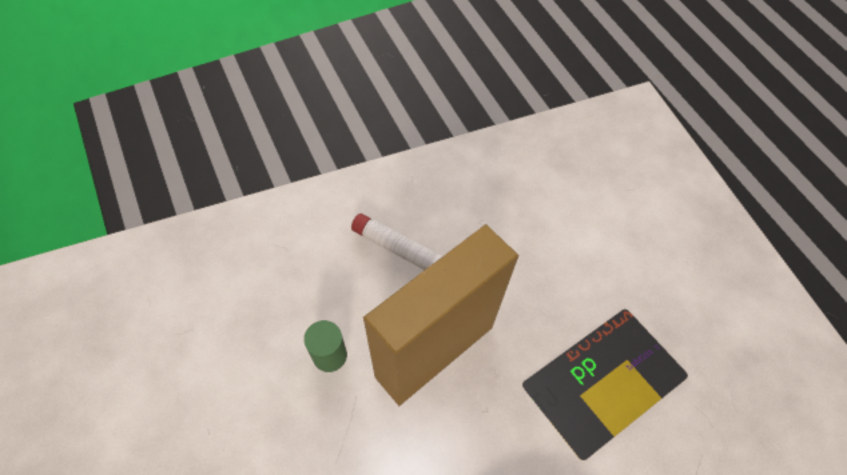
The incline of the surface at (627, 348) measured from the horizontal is 0 degrees.
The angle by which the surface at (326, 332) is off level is 0 degrees.
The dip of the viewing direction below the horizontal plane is 59 degrees.
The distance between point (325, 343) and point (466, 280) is 3.8 inches.
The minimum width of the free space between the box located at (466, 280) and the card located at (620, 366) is 1.4 inches.
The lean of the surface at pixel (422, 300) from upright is 90 degrees.
